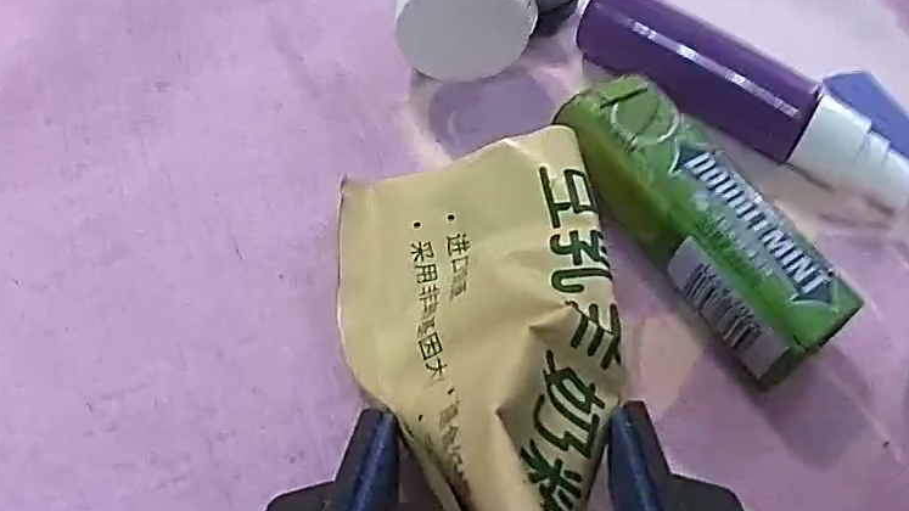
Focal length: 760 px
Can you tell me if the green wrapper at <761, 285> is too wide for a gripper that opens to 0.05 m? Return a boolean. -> False
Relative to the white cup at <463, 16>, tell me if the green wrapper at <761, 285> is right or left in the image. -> Right
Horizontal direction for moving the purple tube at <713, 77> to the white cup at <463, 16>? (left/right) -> Left
